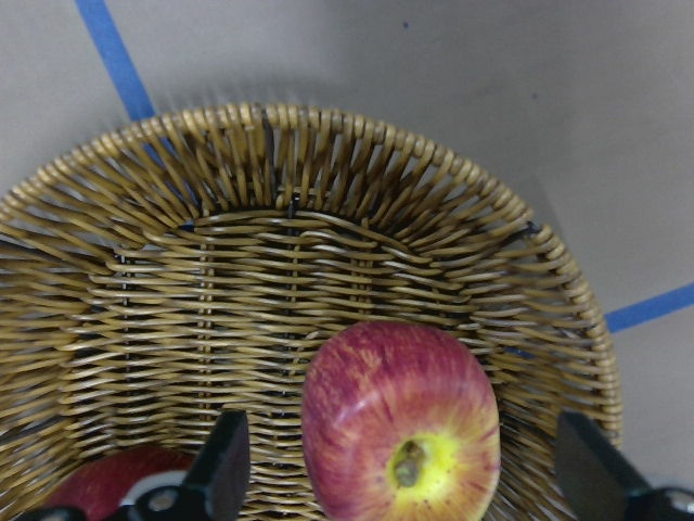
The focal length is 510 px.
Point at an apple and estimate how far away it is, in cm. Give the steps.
Location: (401, 415)
Edges: (301, 421), (498, 421)
Apparent span = 498 - 301 = 197 px
True span ≈ 6.3 cm
Distance from the camera = focal length × true span / apparent span = 510 × 6.3 / 197 = 16.3 cm
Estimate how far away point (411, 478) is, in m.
0.156
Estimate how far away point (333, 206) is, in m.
0.193
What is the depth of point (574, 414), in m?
0.134
